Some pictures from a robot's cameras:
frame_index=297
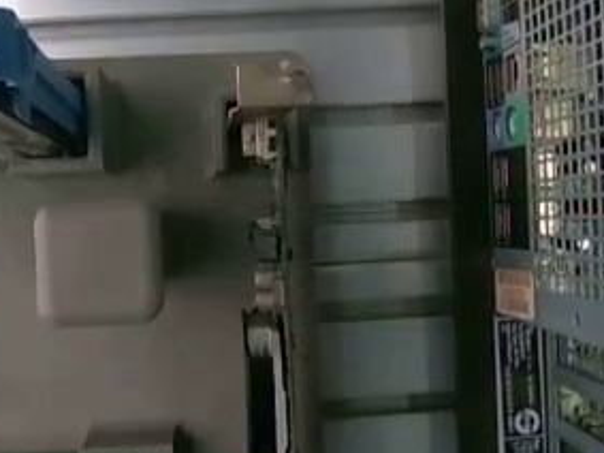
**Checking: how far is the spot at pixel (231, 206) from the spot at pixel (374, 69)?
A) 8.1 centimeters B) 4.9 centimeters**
A

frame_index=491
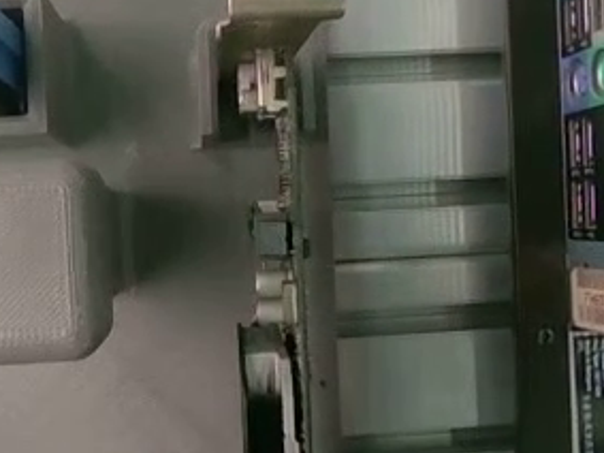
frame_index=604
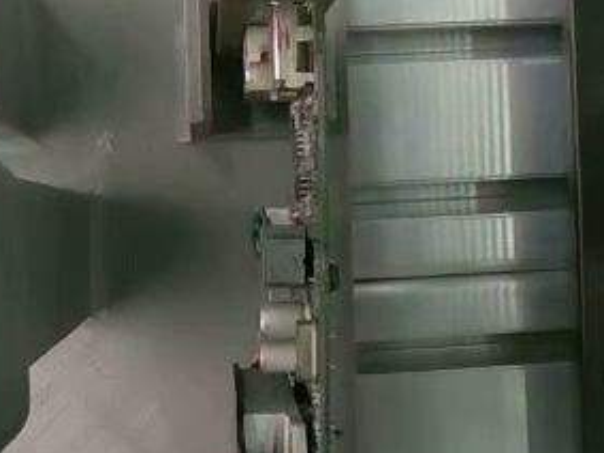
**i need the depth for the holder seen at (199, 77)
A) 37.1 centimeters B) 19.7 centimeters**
B

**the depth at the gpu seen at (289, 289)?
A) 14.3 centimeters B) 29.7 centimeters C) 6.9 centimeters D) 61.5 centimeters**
A

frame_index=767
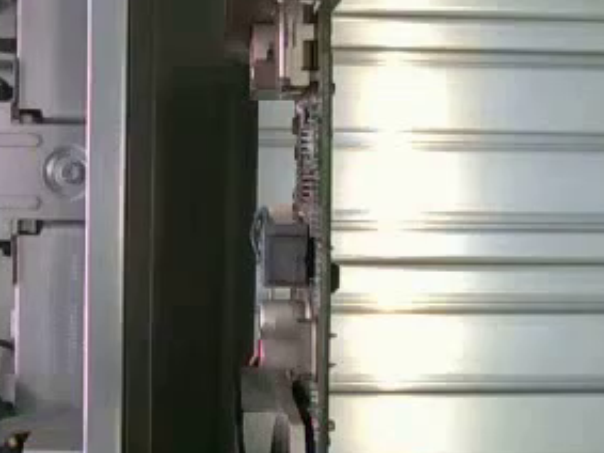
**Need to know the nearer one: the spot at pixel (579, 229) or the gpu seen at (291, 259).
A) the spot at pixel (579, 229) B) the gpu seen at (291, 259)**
B

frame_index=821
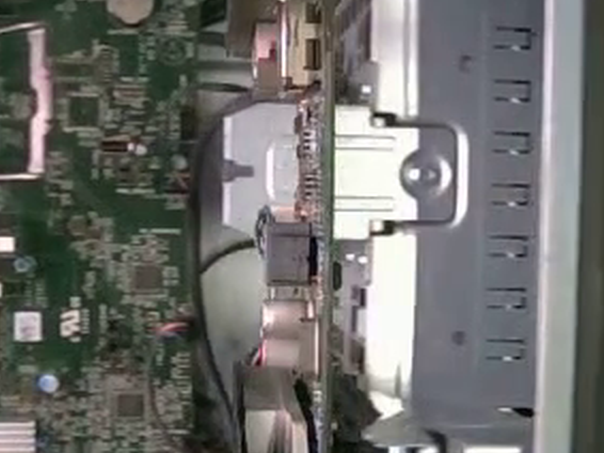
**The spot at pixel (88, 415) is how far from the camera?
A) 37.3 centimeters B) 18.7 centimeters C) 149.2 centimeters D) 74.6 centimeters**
A

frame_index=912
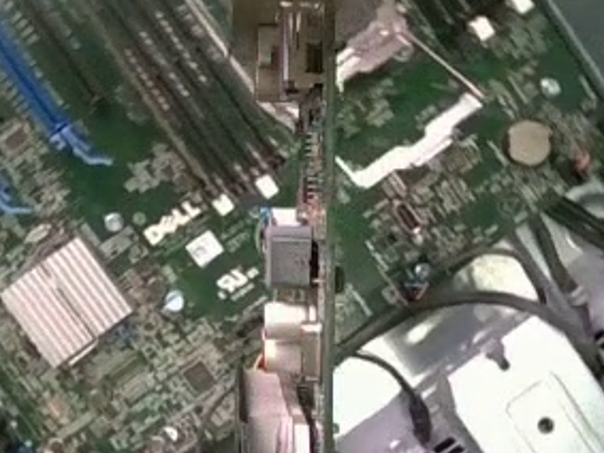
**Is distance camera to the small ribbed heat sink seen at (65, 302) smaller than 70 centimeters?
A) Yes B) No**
A

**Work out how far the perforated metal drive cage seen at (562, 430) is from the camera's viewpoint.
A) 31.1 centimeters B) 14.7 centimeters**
A

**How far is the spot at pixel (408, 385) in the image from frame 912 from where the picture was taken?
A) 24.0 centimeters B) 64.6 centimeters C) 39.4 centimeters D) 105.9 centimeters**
C

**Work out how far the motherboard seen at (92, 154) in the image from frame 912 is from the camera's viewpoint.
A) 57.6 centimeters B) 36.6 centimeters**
B

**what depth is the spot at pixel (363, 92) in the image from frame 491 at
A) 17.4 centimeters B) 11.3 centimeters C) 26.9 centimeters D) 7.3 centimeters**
C

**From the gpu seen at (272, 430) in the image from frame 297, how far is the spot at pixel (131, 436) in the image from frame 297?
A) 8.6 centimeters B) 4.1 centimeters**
A

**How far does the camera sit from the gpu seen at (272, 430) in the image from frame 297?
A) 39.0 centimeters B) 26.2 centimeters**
B

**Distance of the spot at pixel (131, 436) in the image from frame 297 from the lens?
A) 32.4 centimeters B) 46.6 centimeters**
A

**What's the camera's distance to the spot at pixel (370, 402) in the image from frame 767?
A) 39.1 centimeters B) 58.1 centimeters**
A

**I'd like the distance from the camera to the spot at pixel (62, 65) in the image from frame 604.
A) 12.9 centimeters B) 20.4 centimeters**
B

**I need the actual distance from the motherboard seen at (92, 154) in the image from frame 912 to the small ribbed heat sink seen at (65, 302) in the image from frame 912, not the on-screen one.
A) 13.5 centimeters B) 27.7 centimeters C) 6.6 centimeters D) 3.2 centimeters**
C

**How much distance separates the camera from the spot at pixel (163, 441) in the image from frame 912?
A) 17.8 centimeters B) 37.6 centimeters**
B

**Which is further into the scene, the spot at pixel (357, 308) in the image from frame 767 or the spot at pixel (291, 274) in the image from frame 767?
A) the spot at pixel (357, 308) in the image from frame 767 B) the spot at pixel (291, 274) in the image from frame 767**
A

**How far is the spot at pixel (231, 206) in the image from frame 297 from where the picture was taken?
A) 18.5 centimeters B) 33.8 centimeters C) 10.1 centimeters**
B

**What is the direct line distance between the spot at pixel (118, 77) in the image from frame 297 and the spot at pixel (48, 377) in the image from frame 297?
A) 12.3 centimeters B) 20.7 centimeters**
A

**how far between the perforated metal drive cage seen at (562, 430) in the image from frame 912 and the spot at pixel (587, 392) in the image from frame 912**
1.7 centimeters

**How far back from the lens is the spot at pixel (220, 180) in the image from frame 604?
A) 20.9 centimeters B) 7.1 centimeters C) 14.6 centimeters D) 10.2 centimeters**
A

